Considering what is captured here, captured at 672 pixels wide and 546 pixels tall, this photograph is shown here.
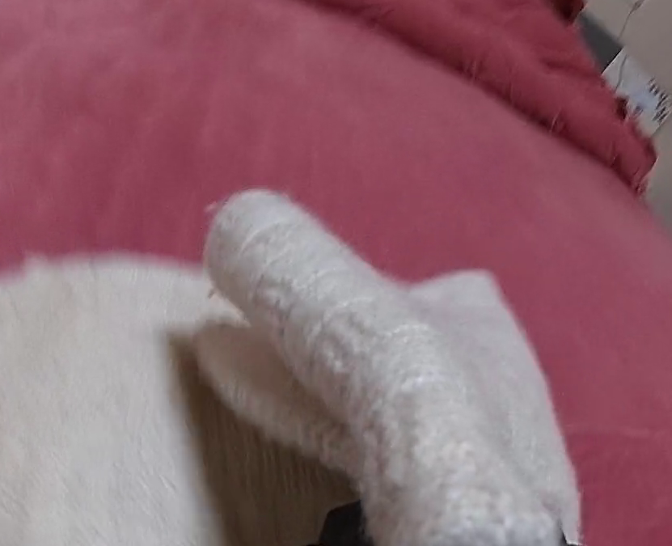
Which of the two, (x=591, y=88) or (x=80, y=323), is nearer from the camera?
(x=80, y=323)

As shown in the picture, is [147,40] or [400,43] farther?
[400,43]

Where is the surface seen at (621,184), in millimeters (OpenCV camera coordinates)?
(827, -288, 1271)

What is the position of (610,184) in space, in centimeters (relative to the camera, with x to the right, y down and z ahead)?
(71.9, -25.8, 115.9)

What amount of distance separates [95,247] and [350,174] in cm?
24.6

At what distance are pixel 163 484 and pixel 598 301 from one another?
52.0 cm

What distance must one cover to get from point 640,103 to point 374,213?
2174 mm

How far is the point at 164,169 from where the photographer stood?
0.326 m

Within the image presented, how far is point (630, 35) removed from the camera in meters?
1.774

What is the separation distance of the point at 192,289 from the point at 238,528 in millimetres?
118

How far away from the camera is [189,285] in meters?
0.240

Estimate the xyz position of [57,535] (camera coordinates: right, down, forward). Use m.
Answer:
(-0.103, 0.084, 0.134)

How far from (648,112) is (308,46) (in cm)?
201.9

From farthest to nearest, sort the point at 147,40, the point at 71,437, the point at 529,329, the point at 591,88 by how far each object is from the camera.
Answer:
1. the point at 591,88
2. the point at 147,40
3. the point at 529,329
4. the point at 71,437

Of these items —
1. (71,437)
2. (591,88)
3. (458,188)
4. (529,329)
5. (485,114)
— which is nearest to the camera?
(71,437)

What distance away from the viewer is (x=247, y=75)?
49.0 centimetres

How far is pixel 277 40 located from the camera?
622 millimetres

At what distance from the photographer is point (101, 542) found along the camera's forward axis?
0.143m

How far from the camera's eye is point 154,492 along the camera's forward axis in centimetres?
16.5

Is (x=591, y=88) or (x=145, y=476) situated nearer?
(x=145, y=476)

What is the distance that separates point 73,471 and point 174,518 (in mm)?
43

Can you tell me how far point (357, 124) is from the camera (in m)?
0.529

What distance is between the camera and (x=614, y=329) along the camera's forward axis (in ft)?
1.607
